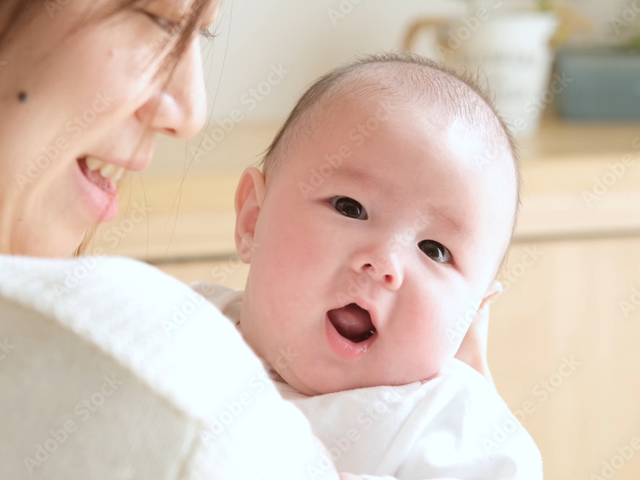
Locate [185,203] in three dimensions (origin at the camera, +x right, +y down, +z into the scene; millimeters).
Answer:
(-266, -73, 1595)

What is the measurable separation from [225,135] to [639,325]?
3.70 feet

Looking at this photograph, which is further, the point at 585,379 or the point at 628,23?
the point at 628,23

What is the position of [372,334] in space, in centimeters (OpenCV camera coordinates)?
(6, 10, 85)

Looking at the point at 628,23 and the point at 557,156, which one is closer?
the point at 557,156

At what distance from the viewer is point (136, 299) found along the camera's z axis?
0.50 m

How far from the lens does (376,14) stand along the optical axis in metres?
2.28

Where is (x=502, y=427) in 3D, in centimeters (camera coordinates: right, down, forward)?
(19, 20, 86)

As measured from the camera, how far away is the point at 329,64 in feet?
7.38

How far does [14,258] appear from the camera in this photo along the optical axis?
0.52 meters

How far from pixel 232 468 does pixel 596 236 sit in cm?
163

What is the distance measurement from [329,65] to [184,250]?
2.77 ft

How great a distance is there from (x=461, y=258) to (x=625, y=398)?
1359 mm

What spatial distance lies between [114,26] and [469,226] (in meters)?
0.43

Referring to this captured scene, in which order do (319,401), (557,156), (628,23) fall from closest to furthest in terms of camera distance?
(319,401), (557,156), (628,23)

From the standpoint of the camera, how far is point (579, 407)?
6.65 feet

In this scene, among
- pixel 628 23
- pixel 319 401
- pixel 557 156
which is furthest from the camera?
pixel 628 23

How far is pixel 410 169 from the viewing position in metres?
0.86

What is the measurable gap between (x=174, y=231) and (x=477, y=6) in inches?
44.9

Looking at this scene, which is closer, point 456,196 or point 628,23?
point 456,196

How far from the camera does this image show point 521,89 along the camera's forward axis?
2.13 metres

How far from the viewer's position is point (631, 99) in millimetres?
2295

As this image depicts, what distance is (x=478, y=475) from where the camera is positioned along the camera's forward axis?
809 millimetres
